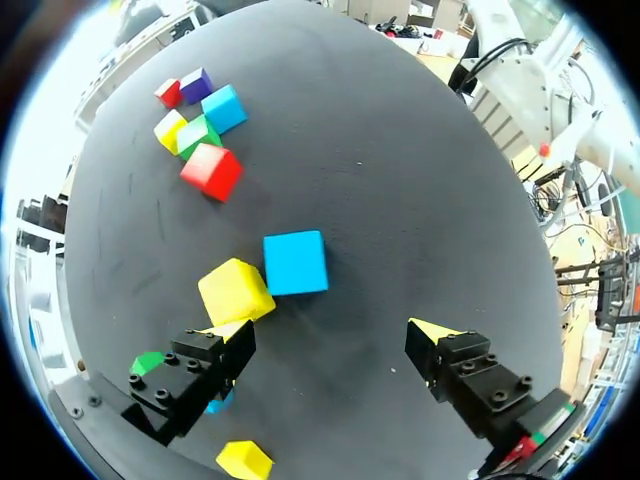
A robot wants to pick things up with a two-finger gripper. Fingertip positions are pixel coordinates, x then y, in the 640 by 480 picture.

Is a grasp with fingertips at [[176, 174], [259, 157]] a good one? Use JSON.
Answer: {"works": true}

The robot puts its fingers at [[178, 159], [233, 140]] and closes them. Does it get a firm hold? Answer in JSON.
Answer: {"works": true}

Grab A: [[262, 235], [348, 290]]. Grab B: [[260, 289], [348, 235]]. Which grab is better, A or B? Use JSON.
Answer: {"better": "A", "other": "blocked"}

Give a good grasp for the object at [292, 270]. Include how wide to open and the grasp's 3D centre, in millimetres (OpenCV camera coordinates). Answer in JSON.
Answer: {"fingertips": [[295, 212], [311, 323]], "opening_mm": 69, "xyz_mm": [-16, 13, 126]}

